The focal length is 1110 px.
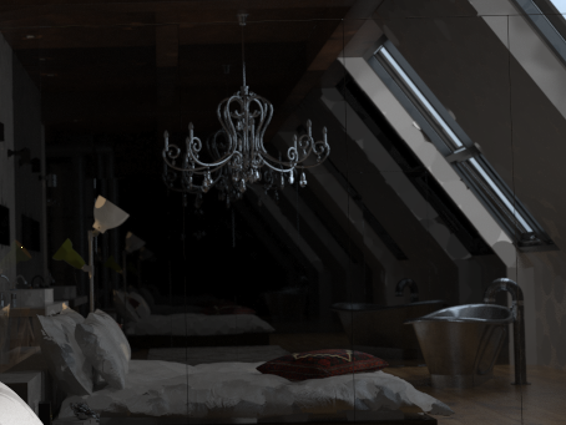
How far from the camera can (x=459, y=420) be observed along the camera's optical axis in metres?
4.47

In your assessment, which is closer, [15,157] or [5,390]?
[5,390]

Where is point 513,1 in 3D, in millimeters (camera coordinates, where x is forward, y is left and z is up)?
(4597, -914, 844)

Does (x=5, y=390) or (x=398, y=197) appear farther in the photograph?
(x=398, y=197)

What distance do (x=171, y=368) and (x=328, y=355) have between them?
626 millimetres

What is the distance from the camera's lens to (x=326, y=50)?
4.50 m

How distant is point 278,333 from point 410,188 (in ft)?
2.57

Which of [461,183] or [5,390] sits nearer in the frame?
[5,390]

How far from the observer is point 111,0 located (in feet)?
14.5

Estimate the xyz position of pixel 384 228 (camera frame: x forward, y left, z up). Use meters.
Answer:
(4.49, -0.40, -0.07)

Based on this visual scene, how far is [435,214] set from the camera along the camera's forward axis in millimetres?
4511

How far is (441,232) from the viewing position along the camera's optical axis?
4511 millimetres

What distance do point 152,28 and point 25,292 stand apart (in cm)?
118

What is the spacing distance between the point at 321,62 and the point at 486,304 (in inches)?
46.0

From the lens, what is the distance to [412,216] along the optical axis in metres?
4.50

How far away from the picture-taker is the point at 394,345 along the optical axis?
446 cm

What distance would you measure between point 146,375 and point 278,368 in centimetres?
53

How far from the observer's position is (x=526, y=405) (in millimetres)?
4508

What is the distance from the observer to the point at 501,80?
4573 millimetres

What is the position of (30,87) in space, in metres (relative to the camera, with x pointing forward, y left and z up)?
(4.36, 1.01, 0.50)

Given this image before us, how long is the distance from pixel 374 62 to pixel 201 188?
860 mm
